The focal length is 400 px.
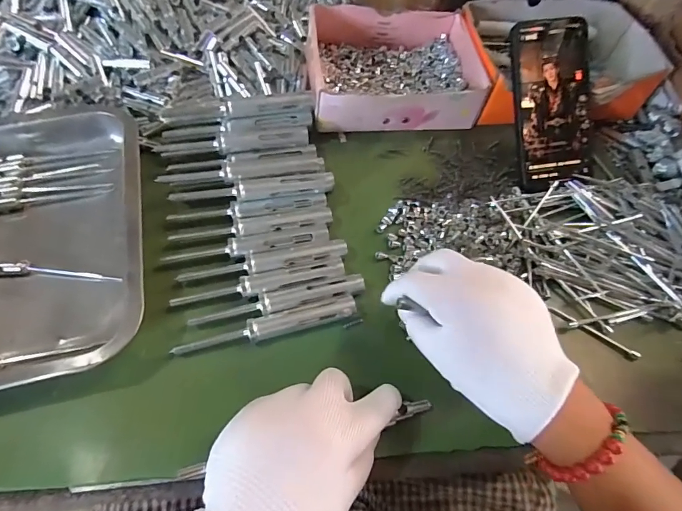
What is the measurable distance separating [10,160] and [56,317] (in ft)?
0.570

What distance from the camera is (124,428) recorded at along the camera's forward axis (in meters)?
0.366

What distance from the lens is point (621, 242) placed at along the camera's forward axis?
35.7 cm

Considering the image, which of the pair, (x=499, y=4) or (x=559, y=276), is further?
(x=499, y=4)

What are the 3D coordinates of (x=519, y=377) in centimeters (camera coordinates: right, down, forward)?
(10.6, 7.3, 23.9)

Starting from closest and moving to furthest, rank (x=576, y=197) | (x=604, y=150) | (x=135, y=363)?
(x=135, y=363) < (x=576, y=197) < (x=604, y=150)

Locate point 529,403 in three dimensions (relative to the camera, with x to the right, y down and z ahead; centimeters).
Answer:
(11.0, 8.6, 23.3)

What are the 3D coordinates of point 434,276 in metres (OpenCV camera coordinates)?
(0.064, 0.014, 0.274)

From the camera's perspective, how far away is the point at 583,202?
385 mm

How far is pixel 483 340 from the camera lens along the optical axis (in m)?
0.252

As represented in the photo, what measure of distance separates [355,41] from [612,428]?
17.34 inches

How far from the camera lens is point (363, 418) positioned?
250mm

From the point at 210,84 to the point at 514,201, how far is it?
1.134 feet

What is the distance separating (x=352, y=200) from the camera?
0.390 m

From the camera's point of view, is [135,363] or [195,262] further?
[195,262]

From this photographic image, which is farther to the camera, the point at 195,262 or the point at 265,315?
the point at 195,262

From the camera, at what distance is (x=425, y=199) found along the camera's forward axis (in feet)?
1.287

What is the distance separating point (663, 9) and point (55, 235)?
704 mm

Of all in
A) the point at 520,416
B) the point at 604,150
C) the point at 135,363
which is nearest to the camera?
the point at 520,416

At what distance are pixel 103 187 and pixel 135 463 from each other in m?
0.260

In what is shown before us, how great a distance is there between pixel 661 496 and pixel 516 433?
3.18 inches

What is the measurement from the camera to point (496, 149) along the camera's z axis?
42.8 cm

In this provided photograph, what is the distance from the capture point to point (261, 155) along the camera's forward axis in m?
0.392
